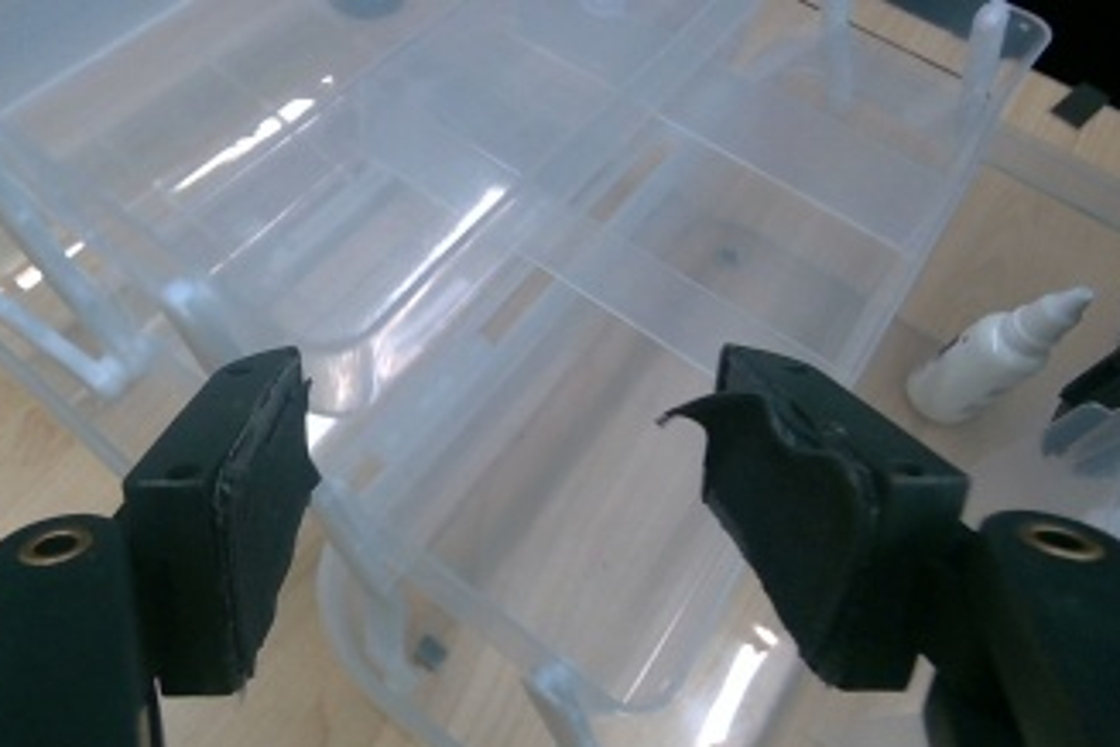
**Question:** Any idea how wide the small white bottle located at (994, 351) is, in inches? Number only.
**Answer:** 1.1

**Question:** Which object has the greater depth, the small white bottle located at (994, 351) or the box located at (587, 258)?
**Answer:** box

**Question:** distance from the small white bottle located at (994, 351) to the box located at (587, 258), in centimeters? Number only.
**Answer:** 17.9

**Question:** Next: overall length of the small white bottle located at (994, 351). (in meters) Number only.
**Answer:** 0.084

